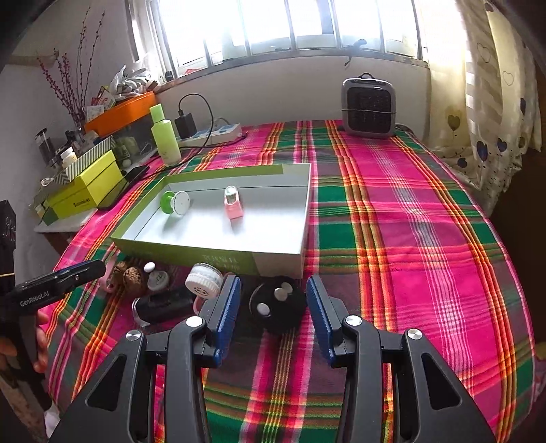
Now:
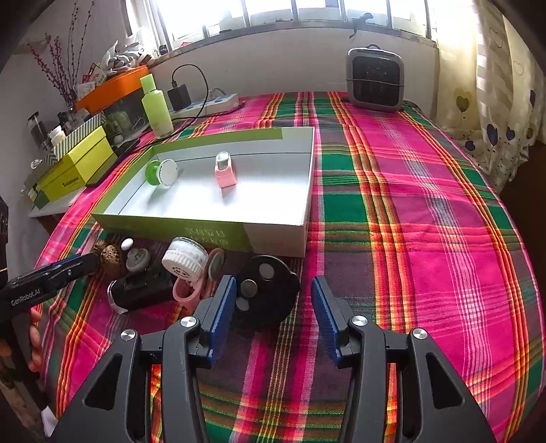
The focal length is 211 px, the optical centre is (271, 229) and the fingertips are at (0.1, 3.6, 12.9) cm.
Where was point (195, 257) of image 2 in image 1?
[214, 279]
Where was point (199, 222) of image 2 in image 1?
[214, 250]
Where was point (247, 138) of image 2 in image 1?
[251, 173]
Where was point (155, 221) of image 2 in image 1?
[173, 248]
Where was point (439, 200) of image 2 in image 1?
[422, 224]
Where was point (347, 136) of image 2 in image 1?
[341, 167]
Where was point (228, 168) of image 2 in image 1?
[236, 201]
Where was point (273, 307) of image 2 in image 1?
[277, 318]
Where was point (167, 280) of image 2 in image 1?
[187, 299]
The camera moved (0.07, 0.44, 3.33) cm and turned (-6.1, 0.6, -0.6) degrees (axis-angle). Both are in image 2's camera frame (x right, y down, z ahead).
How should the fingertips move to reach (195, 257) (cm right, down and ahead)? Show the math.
Same point in image 1: (214, 279)
Lens distortion: too large to triangulate
Depth by eye ≈ 12.2 cm
Right of the camera ≈ -4.6 cm
Down from the camera ≈ 1.7 cm
From the fingertips = (right, down, depth) − fingertips = (-4.6, 1.7, 12.2) − (0.1, 3.6, 12.9) = (-4.7, -1.9, -0.7) cm
Between the fingers? no
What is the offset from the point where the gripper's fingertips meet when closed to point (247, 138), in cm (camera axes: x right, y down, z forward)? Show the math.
Same point in image 1: (251, 173)
Lens distortion: too large to triangulate
Depth by eye ≈ 23.8 cm
Right of the camera ≈ -2.9 cm
Down from the camera ≈ -11.1 cm
From the fingertips = (right, down, depth) − fingertips = (-2.9, -11.1, 23.8) − (0.1, 3.6, 12.9) = (-3.0, -14.7, 10.9) cm
Between the fingers? no
